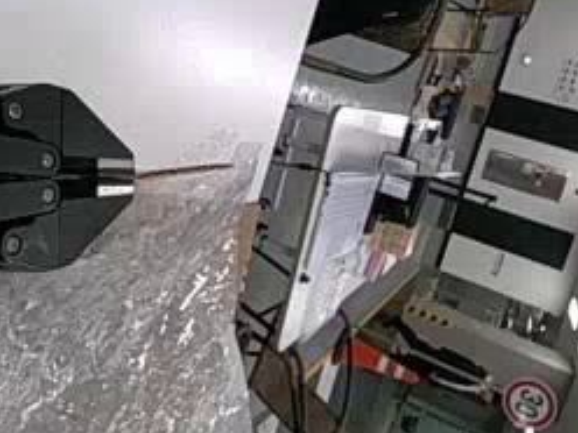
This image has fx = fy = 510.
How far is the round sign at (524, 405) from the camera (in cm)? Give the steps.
Physical span ≈ 43.6 cm
Endpoints: (504, 405), (555, 405)
Apparent span = 555 - 504 = 51 px
Depth = focal length × physical span / apparent span = 510 × 43.6 / 51 = 436.0 cm
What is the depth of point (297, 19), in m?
0.564
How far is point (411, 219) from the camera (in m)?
1.612
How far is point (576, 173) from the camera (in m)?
8.800
